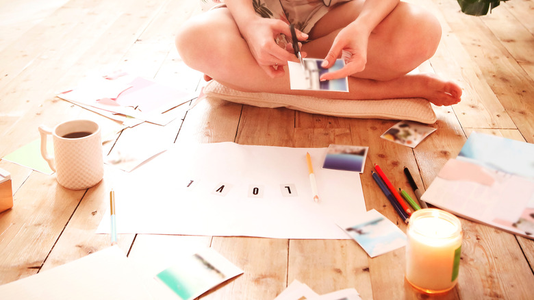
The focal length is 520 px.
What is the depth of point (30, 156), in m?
1.385
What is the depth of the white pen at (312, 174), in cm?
124.0
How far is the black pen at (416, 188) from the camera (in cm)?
122.9
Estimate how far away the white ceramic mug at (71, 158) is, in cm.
123.1
